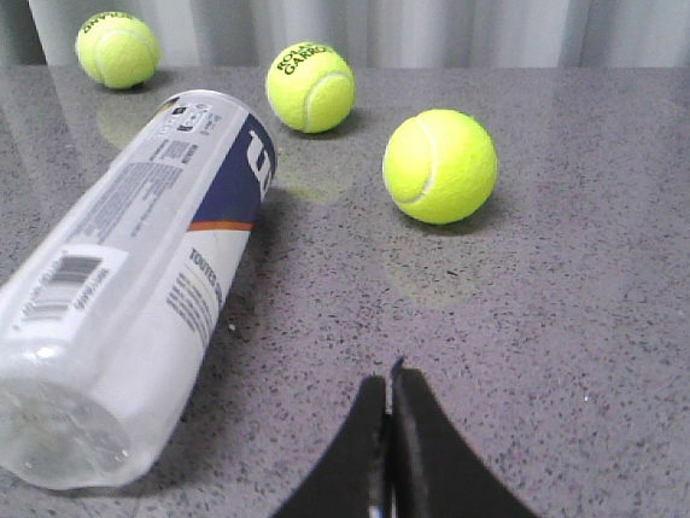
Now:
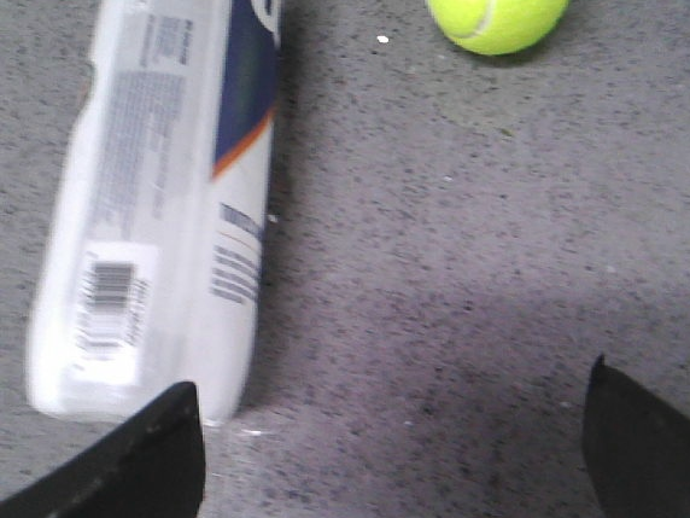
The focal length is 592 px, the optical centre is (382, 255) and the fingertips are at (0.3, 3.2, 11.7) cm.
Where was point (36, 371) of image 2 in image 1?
out of view
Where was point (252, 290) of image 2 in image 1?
[204, 333]
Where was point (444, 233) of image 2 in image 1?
[396, 338]
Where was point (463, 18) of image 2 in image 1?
[412, 181]
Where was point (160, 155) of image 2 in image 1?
[148, 203]
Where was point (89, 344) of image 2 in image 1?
[34, 308]
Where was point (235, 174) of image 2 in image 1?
[209, 238]
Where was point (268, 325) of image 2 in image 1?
[209, 409]
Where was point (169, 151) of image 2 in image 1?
[156, 203]
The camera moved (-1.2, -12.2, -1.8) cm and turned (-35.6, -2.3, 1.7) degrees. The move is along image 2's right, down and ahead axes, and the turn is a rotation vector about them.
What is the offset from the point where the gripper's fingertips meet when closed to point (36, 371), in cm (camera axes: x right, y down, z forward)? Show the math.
Same point in image 1: out of view, so can't triangulate
Depth: about 18.8 cm
Right of the camera: about -10.8 cm
Down from the camera: about 3.6 cm
Offset = (right, down, depth) - fingertips = (-10.8, 3.6, 18.8) - (0.3, 3.2, 11.7) = (-11.1, 0.4, 7.1) cm
Between the fingers? no
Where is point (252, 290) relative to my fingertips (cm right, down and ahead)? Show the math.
Same point in image 1: (204, 333)
Lens distortion: small
Without the rotation = (204, 333) rotated by (35.6, 2.3, -1.7) degrees = (207, -54)
Parallax in y = -54 - 290 = -344 px
Pixels from centre = -54 - 255 = -309 px
Depth = (focal length * move down - pixels from centre * move ahead) / parallax = (592 * (-12.2) - (-309) * (-1.8)) / (-344) = (-7222.4 - 556.2) / (-344) = -7778.6 / (-344) = 22.6 cm
Right of the camera = (x - centre x) * depth / focal length = (252 - 382) * 22.6 / 592 = -5.0 cm
Down from the camera = (y - centre y) * depth / focal length = (290 - 255) * 22.6 / 592 = 1.3 cm
Offset = (right, down, depth) - fingertips = (-5.0, 1.3, 22.6) - (0.3, 3.2, 11.7) = (-5.3, -1.9, 10.9) cm
Between the fingers? no
